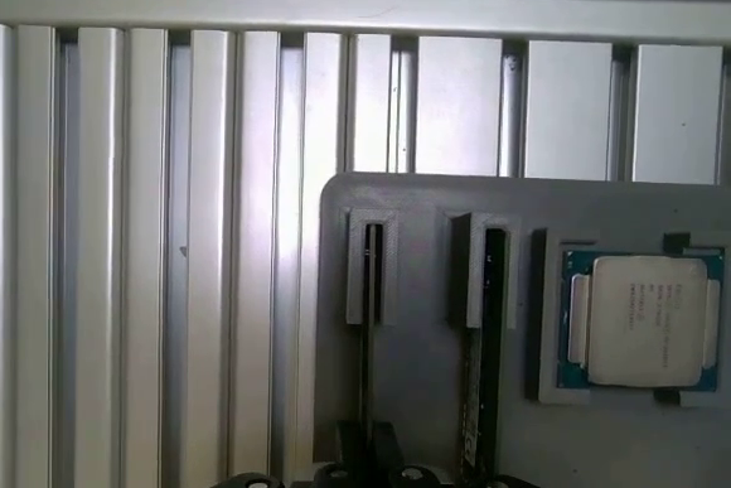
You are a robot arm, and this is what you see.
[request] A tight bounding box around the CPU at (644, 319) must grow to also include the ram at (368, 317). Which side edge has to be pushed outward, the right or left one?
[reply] left
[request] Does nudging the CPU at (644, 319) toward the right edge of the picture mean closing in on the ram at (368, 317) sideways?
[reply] no
